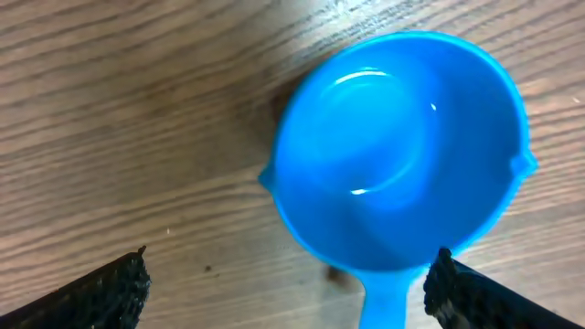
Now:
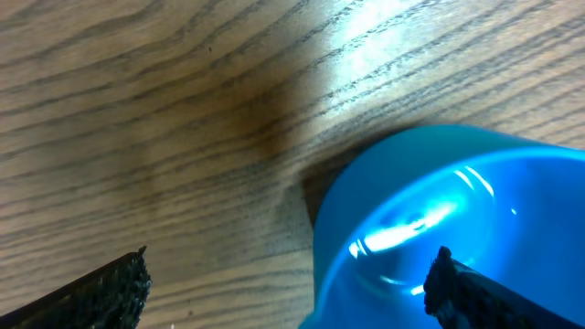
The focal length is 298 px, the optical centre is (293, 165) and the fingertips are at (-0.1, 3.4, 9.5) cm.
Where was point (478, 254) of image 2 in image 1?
[414, 158]
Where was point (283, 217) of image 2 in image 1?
[257, 132]
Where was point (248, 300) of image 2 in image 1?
[230, 206]
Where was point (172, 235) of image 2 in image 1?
[168, 147]
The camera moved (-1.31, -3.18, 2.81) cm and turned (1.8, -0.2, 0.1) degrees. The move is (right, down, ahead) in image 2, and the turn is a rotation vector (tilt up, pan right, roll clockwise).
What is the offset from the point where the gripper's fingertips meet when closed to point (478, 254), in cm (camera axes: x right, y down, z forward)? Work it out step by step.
Match in image 1: (414, 158)
Lens distortion: small
With the camera's turn undone = (414, 158) rotated by (-1.8, 0.2, -0.1) degrees = (415, 167)
Disparity in y = 167 - 254 = -87 px
Pixels from centre = 167 - 165 = 2 px
Depth = (focal length · move down - pixels from centre · move ahead) / disparity = (298 · (-3.18) - 2 · 2.81) / (-87) = (-947.64 - 5.62) / (-87) = -953.26 / (-87) = 11.0 cm
Right of the camera = (x - centre x) · depth / focal length = (478 - 293) · 11.0 / 298 = 6.8 cm
Down from the camera = (y - centre y) · depth / focal length = (254 - 165) · 11.0 / 298 = 3.3 cm
From the fingertips = (right, down, depth) - fingertips = (6.8, 3.3, 11.0) - (-0.1, 3.4, 9.5) = (6.9, -0.1, 1.5) cm
Would closing now pinch that exact spot? no
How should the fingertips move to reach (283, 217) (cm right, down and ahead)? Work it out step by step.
Match in image 1: (257, 132)
Lens distortion: small
With the camera's turn undone = (257, 132) rotated by (-1.8, 0.2, -0.1) degrees = (258, 142)
Disparity in y = 142 - 217 = -75 px
Pixels from centre = 142 - 165 = -23 px
Depth = (focal length · move down - pixels from centre · move ahead) / disparity = (298 · (-3.18) - (-23) · 2.81) / (-75) = (-947.64 - (-64.63)) / (-75) = -883.01 / (-75) = 11.8 cm
Right of the camera = (x - centre x) · depth / focal length = (283 - 293) · 11.8 / 298 = -0.4 cm
Down from the camera = (y - centre y) · depth / focal length = (217 - 165) · 11.8 / 298 = 2.1 cm
From the fingertips = (right, down, depth) - fingertips = (-0.4, 2.1, 11.8) - (-0.1, 3.4, 9.5) = (-0.3, -1.3, 2.3) cm
Would closing now pinch that exact spot? no
